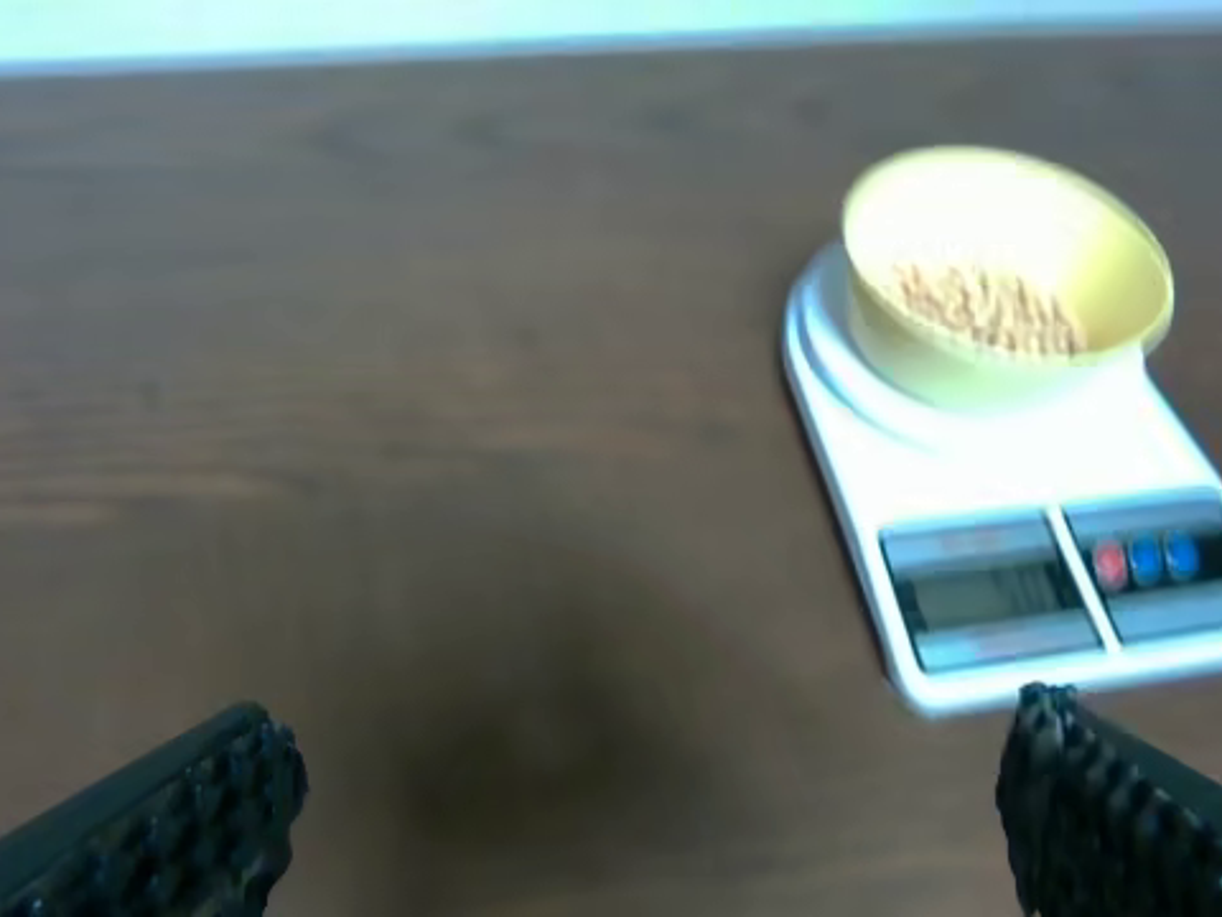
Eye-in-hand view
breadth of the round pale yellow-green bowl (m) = 0.117
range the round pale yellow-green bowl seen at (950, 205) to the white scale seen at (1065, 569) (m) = 0.155
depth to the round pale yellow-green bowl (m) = 0.343
